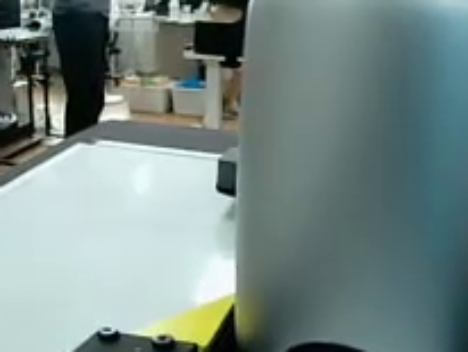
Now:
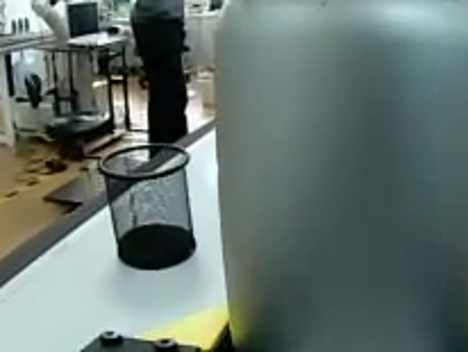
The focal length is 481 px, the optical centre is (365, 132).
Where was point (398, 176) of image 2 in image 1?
moved
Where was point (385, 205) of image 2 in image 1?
moved
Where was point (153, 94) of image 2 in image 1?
[71, 96]
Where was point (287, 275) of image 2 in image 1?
moved
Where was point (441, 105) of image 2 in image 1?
moved
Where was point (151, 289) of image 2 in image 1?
out of view
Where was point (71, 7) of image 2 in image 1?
out of view
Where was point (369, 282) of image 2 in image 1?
moved
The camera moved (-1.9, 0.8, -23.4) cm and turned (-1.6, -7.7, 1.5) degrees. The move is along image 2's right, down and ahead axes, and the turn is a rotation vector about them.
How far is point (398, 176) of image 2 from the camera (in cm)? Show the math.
In image 1: it moved, so can't triangulate
Depth ≈ 7.2 cm
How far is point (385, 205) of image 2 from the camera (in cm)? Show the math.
In image 1: it moved, so can't triangulate
Depth ≈ 7.2 cm
